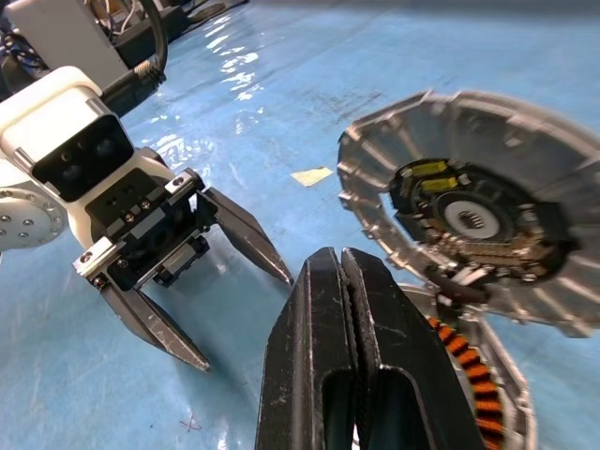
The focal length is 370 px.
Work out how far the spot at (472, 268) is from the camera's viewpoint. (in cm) about 12.7 centimetres
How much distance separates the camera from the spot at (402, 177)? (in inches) about 4.6 inches
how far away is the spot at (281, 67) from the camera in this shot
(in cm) about 48.8 centimetres
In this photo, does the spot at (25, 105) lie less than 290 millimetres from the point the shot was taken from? yes
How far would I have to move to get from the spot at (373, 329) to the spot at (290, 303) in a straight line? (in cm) about 1.9 centimetres
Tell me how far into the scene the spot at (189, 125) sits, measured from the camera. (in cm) about 45.0 centimetres
